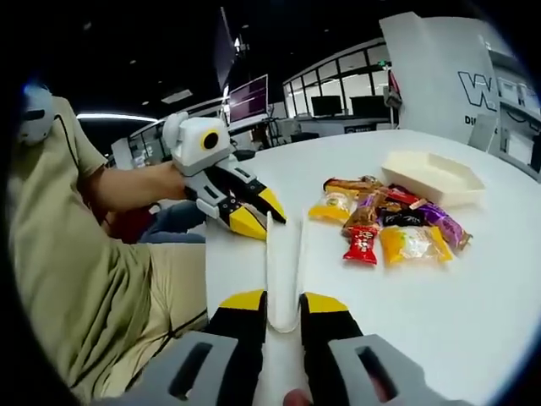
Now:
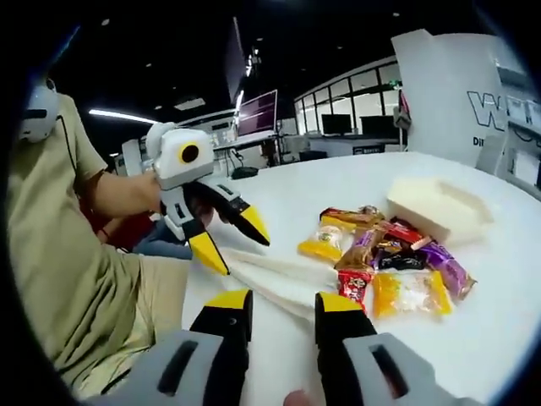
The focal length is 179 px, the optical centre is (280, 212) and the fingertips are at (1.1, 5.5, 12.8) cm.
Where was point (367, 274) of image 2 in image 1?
[373, 229]
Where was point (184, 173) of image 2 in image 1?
[205, 159]
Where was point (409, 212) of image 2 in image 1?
[405, 178]
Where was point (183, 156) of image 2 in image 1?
[204, 143]
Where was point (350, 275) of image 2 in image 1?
[359, 229]
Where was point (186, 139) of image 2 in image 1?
[206, 127]
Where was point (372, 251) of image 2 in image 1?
[375, 211]
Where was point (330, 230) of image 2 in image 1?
[336, 196]
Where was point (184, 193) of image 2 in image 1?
[208, 177]
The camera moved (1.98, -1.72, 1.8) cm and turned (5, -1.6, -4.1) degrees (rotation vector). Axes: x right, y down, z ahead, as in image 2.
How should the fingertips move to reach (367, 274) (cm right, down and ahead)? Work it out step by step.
In image 1: (373, 229)
Lens distortion: too large to triangulate
Depth ≈ 13.9 cm
Right of the camera ≈ 7.7 cm
Down from the camera ≈ 5.5 cm
From the fingertips = (right, down, depth) − fingertips = (7.7, 5.5, 13.9) − (1.1, 5.5, 12.8) = (6.6, 0.0, 1.1) cm
Would the fingertips close on that exact spot? no
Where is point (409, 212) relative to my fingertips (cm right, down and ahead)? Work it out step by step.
In image 1: (405, 178)
Lens distortion: too large to triangulate
Depth ≈ 18.6 cm
Right of the camera ≈ 16.5 cm
Down from the camera ≈ 0.1 cm
From the fingertips = (right, down, depth) − fingertips = (16.5, 0.1, 18.6) − (1.1, 5.5, 12.8) = (15.4, -5.4, 5.8) cm
Would the fingertips close on that exact spot? no
